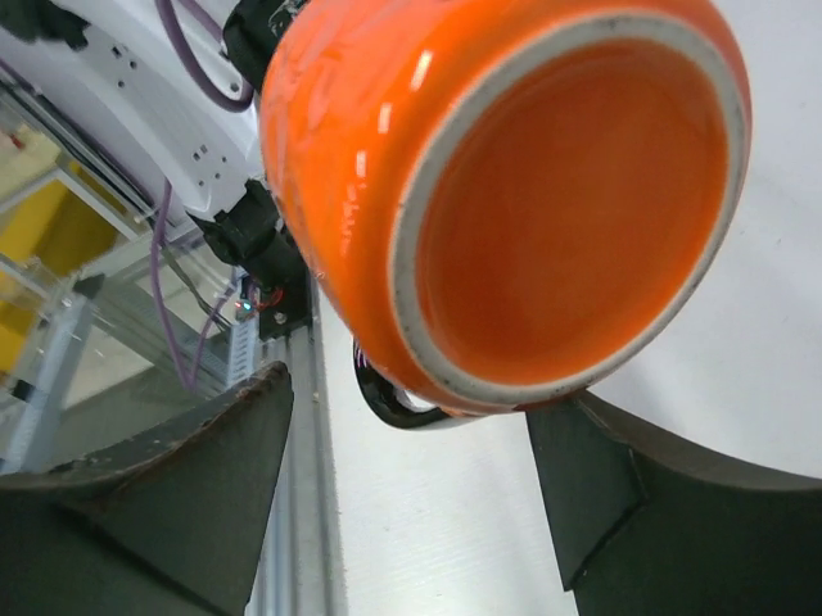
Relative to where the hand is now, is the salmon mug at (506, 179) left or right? right
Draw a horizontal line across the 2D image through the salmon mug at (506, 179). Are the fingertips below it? yes
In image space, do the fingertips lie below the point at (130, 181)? yes
